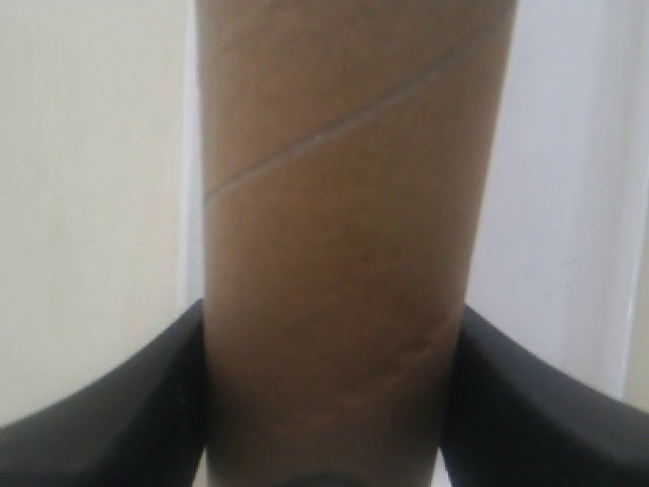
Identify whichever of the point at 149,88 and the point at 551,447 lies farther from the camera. point at 149,88
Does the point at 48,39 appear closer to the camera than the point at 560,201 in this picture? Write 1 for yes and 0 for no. 0
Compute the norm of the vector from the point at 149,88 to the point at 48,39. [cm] 8.6
